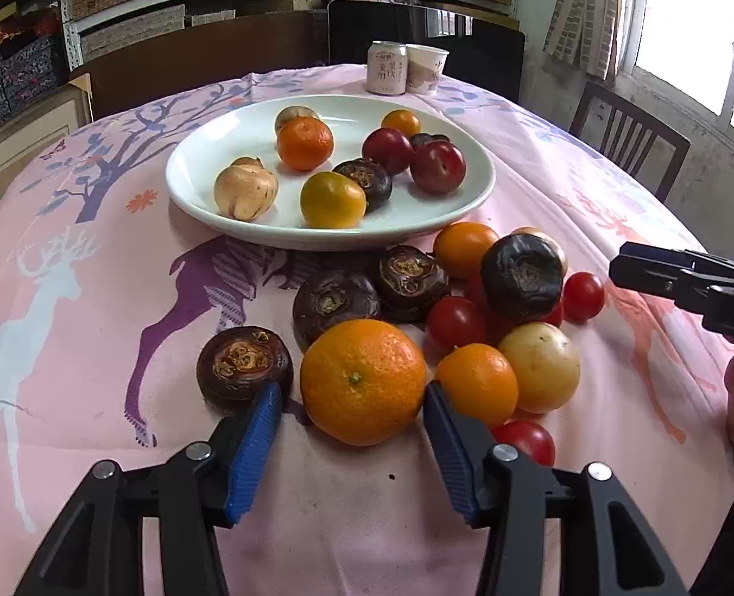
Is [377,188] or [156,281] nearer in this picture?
[156,281]

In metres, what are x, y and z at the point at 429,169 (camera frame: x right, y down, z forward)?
(0.044, -0.090, 0.221)

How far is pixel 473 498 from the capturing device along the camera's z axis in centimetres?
6.4

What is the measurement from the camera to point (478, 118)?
1.330ft

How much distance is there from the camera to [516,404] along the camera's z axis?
119mm

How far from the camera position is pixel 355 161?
0.219m

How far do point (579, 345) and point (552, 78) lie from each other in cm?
169.2

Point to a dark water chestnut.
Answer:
(244, 367)

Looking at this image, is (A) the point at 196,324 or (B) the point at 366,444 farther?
(A) the point at 196,324

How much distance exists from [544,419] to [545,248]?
0.266ft

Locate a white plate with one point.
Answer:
(204, 204)

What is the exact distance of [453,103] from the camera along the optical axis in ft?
1.470

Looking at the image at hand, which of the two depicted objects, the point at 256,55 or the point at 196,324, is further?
the point at 256,55

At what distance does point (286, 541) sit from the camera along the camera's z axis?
3.79 inches

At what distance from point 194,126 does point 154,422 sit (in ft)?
1.279

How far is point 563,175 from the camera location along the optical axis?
12.30 inches

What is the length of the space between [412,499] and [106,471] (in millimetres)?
106

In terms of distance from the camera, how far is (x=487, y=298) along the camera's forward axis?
139 millimetres

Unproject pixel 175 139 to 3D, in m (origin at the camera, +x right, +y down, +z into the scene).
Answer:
(-0.225, -0.191, 0.317)
